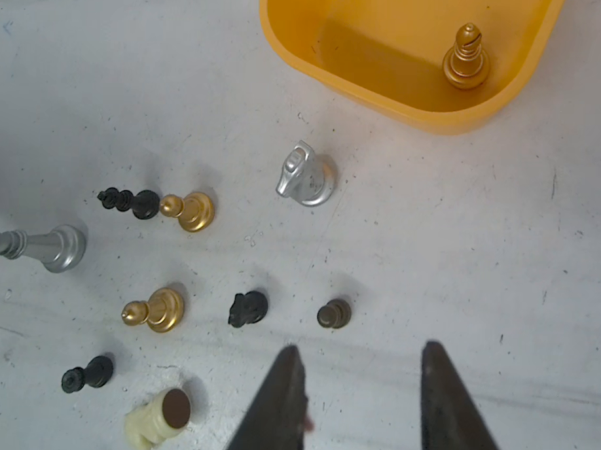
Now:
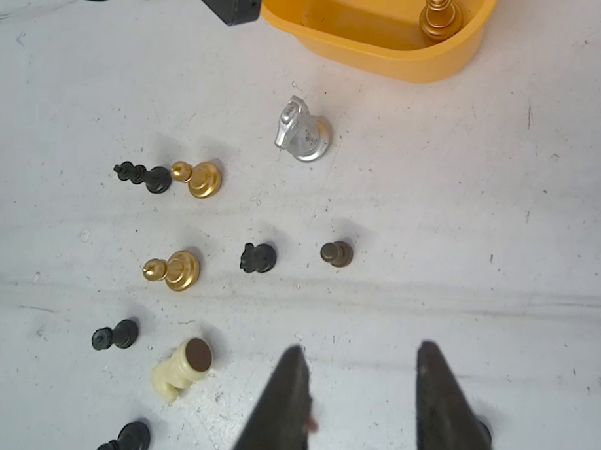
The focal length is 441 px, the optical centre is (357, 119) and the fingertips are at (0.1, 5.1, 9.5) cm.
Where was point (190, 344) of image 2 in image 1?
[168, 396]
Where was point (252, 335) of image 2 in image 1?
[236, 390]
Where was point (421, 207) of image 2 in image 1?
[429, 272]
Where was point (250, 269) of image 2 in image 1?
[238, 322]
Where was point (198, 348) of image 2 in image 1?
[177, 401]
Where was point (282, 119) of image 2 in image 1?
[286, 165]
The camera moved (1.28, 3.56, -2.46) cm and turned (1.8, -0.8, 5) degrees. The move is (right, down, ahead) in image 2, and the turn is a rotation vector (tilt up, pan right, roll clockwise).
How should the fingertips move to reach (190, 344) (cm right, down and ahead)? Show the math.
In image 1: (168, 396)
Lens distortion: small
Without the rotation = (168, 396) rotated by (-1.8, 0.8, -5) degrees = (197, 430)
Shift in y = 430 − 344 = 86 px
Pixels from centre = 430 − 119 = 311 px
Depth = (focal length × move down − pixels from centre × move ahead) / shift = (441 × 3.56 − 311 × (-2.46)) / 86 = (1569.96 − (-765.06)) / 86 = 2335.02 / 86 = 27.2 cm
Right of the camera ≈ -10.3 cm
Down from the camera ≈ 13.0 cm
From the fingertips = (right, down, depth) − fingertips = (-10.3, 13.0, 27.2) − (0.1, 5.1, 9.5) = (-10.4, 7.9, 17.7) cm
If I closed now, would that point be between the fingertips? no
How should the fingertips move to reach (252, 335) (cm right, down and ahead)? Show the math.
In image 1: (236, 390)
Lens distortion: small
Without the rotation = (236, 390) rotated by (-1.8, 0.8, -5) degrees = (265, 418)
Shift in y = 418 − 335 = 83 px
Pixels from centre = 418 − 119 = 299 px
Depth = (focal length × move down − pixels from centre × move ahead) / shift = (441 × 3.56 − 299 × (-2.46)) / 83 = (1569.96 − (-735.54)) / 83 = 2305.5 / 83 = 27.8 cm
Right of the camera ≈ -6.6 cm
Down from the camera ≈ 12.7 cm
From the fingertips = (right, down, depth) − fingertips = (-6.6, 12.7, 27.8) − (0.1, 5.1, 9.5) = (-6.7, 7.6, 18.3) cm
If I closed now, would that point be between the fingertips? no
